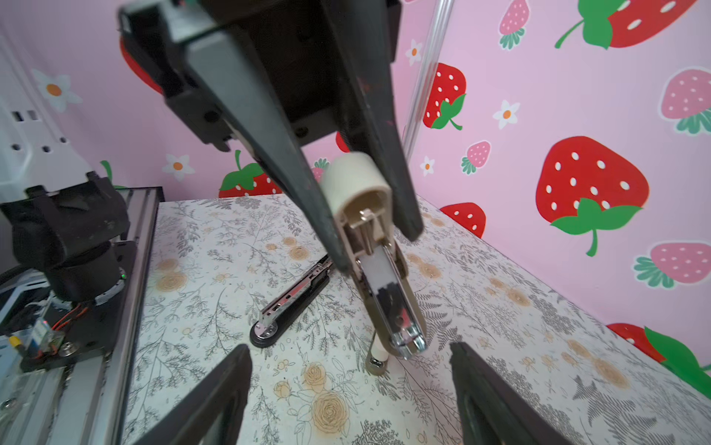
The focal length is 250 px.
What's the depth to the spot at pixel column 556, row 368?
[A] 25 cm
[B] 17 cm
[C] 37 cm
C
Report the depth value at the cream stapler seen at column 359, row 181.
[A] 1 cm
[B] 8 cm
[C] 4 cm
[D] 2 cm
B
Does the spot at pixel column 316, row 253 lie farther from the camera than the spot at pixel column 240, row 181?
[A] Yes
[B] No
B
What is the distance between the camera and the spot at pixel column 425, row 292?
[A] 89 cm
[B] 23 cm
[C] 45 cm
C
Please compute the straight-line distance between the cream stapler seen at column 359, row 181 and the spot at pixel column 556, row 368.
[A] 19 cm
[B] 12 cm
[C] 30 cm
[D] 47 cm
D
Quick one: depth of the spot at pixel column 593, row 385?
[A] 36 cm
[B] 59 cm
A
Which is the more faraway one, the spot at pixel column 526, row 341 or the spot at pixel column 105, row 170?
[A] the spot at pixel column 105, row 170
[B] the spot at pixel column 526, row 341
A
